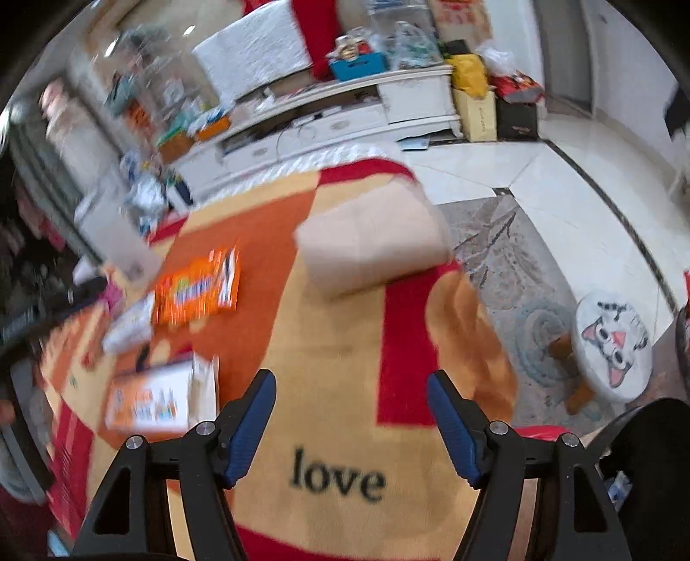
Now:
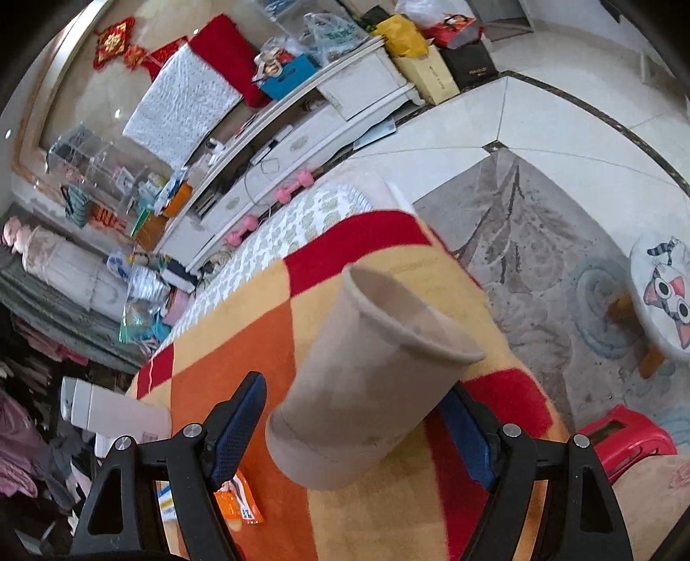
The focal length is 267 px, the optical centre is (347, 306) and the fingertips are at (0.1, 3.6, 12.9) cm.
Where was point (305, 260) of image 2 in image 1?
[336, 174]
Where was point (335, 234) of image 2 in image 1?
[364, 165]
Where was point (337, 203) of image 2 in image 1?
[368, 151]
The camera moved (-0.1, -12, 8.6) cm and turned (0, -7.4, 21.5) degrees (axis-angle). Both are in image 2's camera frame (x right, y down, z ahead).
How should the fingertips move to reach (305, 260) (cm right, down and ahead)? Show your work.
Same point in image 1: (336, 174)
Lens distortion: too large to triangulate
Estimated depth ≈ 22.4 cm
Right of the camera = (x - centre x) × depth / focal length = (305 - 347) × 22.4 / 267 = -3.5 cm
Down from the camera = (y - centre y) × depth / focal length = (260 - 306) × 22.4 / 267 = -3.9 cm
From the fingertips = (right, down, depth) - fingertips = (-3.5, -3.9, 22.4) - (0.1, 3.6, 12.9) = (-3.6, -7.5, 9.5) cm
Between the fingers? no
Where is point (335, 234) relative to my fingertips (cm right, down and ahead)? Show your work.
Same point in image 1: (364, 165)
Lens distortion: too large to triangulate
Estimated depth ≈ 21.2 cm
Right of the camera ≈ -0.9 cm
Down from the camera ≈ -5.9 cm
From the fingertips = (right, down, depth) - fingertips = (-0.9, -5.9, 21.2) - (0.1, 3.6, 12.9) = (-1.0, -9.5, 8.3) cm
Between the fingers? no
